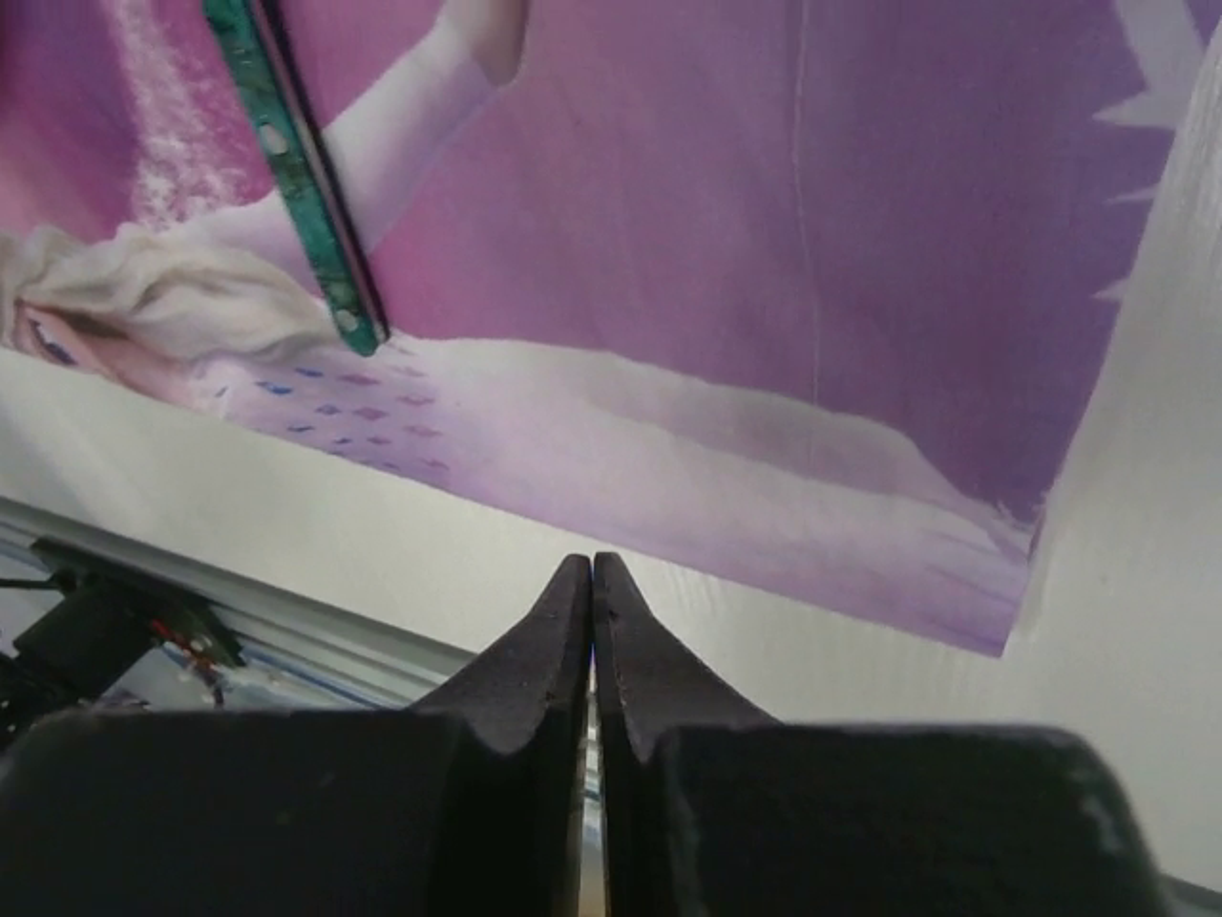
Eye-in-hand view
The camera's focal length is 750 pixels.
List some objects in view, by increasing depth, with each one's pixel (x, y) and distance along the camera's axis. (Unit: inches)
1. purple cloth: [925, 220]; 4.4 in
2. green strip: [254, 77]; 5.9 in

